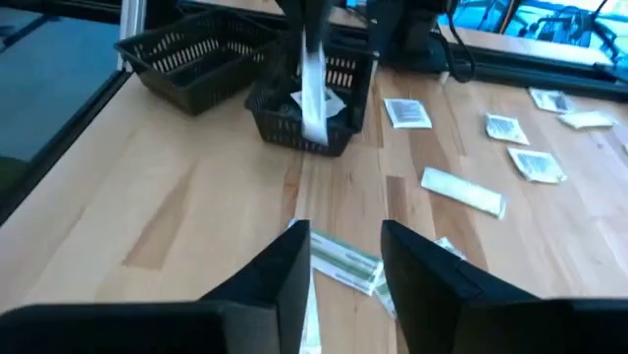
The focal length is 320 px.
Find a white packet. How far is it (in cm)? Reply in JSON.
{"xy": [504, 129], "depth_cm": 41.2}
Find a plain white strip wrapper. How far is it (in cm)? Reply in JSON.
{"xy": [442, 182], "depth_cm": 33.8}
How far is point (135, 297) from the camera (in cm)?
22.9
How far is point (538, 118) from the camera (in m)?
0.44
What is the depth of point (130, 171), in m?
0.30
